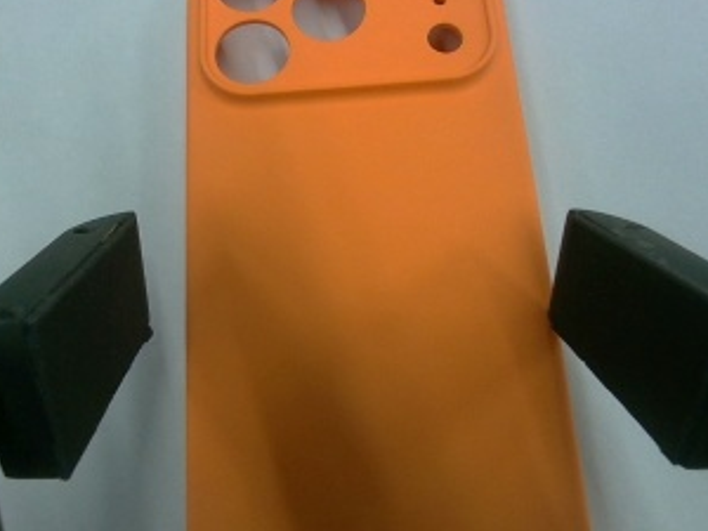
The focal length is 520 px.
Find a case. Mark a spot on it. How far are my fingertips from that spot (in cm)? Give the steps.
Where the fingertips would meet: pixel (353, 279), depth ≈ 11.2 cm
Case: pixel (369, 263), depth ≈ 10.5 cm
Forward = object depth - fingertip depth = 10.5 - 11.2 = -0.7 cm
Right of the fingertips ≈ 0.3 cm
Down from the fingertips ≈ -0.4 cm
Distance = sqrt(forward^2 + right^2 + down^2) = sqrt((-0.7)^2 + 0.3^2 + (-0.4)^2) = 0.9 cm
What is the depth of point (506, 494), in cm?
9.4
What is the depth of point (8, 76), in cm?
13.4
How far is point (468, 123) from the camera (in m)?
0.111
